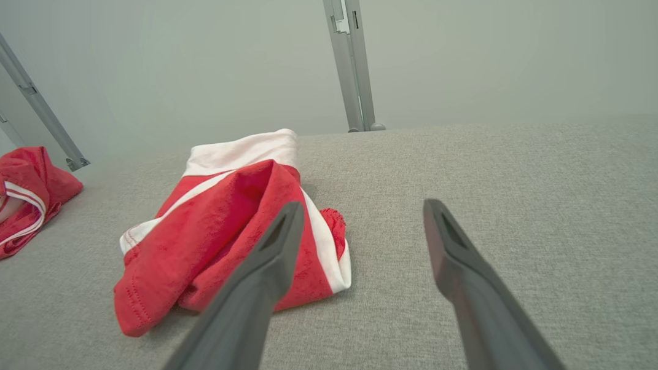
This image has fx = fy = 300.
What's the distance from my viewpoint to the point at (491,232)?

Maybe 22.6cm.

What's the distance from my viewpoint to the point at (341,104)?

Maybe 76.4cm.

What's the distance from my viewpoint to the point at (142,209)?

Maybe 37.7cm.

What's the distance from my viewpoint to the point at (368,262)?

Maybe 22.8cm.

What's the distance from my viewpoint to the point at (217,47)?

Maybe 75.5cm.

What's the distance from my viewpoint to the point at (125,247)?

Maybe 24.8cm.

